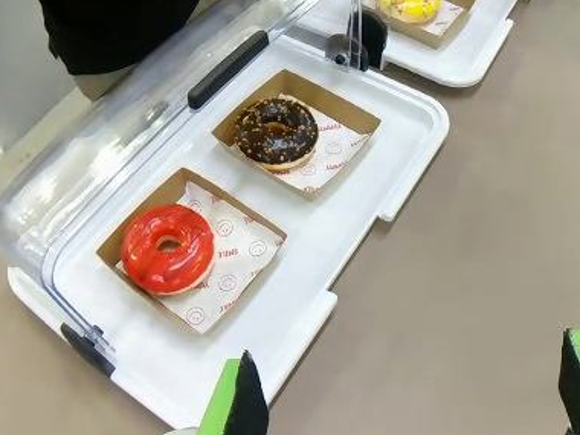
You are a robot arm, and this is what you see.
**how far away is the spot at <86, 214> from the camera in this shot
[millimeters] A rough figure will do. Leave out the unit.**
370

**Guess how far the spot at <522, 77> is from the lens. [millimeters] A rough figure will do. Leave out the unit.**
686

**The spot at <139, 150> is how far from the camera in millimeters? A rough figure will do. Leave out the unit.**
390

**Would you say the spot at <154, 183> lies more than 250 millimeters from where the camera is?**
yes

